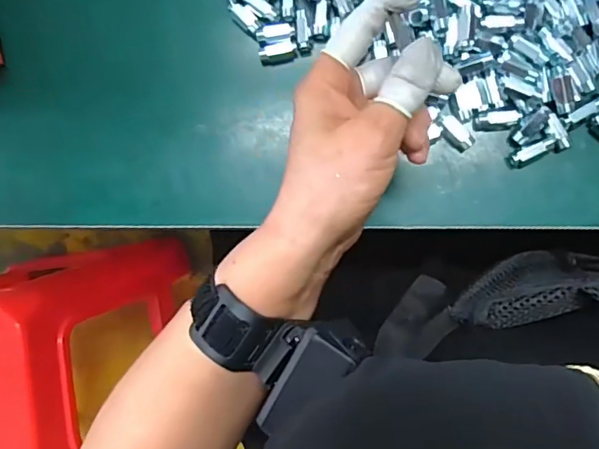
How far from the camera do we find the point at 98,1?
1.332 feet

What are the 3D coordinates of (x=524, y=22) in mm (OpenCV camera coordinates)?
(146, -132, 335)

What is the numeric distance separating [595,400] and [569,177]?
0.24m

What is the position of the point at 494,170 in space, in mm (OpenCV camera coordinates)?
(132, -38, 355)

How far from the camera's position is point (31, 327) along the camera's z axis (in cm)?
67.8

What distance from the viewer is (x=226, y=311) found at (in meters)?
0.26

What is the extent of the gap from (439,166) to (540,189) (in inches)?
2.67

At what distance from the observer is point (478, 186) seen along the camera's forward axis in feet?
1.17

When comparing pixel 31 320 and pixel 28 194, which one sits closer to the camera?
pixel 28 194

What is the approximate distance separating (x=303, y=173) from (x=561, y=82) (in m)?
0.20

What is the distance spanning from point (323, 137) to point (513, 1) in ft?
0.62

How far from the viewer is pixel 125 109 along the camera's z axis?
15.96 inches

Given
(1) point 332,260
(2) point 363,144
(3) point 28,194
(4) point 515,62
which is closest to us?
(2) point 363,144

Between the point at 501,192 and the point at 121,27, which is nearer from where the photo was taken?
the point at 501,192

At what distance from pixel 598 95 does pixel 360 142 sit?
203 mm

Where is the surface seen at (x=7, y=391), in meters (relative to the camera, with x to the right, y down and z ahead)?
(-0.410, 0.234, 0.709)

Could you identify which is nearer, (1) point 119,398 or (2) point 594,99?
(1) point 119,398

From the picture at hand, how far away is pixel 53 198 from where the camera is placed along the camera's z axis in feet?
1.24

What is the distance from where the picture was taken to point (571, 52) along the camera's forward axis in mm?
333

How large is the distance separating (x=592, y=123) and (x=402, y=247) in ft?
0.66

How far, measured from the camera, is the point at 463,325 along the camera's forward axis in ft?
1.11

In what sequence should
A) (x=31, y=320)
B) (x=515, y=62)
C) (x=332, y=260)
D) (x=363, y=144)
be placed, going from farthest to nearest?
(x=31, y=320) > (x=515, y=62) > (x=332, y=260) > (x=363, y=144)

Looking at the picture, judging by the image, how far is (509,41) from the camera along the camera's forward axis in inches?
13.25
